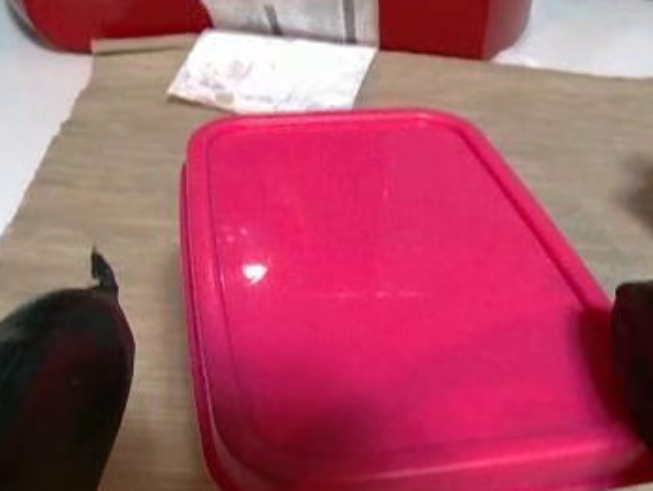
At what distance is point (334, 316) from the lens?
0.372 ft

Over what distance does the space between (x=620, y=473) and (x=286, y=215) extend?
0.220ft

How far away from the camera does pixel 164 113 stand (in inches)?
11.23

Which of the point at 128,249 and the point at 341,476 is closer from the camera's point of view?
the point at 341,476

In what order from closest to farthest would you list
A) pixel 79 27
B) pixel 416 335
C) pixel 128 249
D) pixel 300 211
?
pixel 416 335, pixel 300 211, pixel 128 249, pixel 79 27

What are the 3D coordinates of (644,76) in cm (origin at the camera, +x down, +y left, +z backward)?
(-7.9, -14.8, -35.5)

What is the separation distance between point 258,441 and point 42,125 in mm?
219

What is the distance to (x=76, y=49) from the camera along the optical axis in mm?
334

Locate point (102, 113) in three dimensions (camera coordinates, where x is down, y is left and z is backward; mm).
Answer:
(-50, 85, -284)

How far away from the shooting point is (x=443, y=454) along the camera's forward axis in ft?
0.307

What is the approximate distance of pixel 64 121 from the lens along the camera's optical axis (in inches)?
10.97

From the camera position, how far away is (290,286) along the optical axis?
0.389 feet

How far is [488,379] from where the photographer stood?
0.104 metres

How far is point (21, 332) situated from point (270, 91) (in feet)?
0.773

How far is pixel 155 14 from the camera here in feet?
1.074

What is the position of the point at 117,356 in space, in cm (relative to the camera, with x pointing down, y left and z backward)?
(1.5, 2.8, -10.0)

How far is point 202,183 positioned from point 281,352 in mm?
46

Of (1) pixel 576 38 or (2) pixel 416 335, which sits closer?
(2) pixel 416 335

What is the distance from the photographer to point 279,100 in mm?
299

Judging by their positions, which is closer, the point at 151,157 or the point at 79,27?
the point at 151,157

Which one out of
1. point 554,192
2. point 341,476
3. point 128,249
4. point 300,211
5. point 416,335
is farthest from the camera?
point 554,192

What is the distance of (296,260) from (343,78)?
20.4cm

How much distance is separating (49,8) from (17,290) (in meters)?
0.171
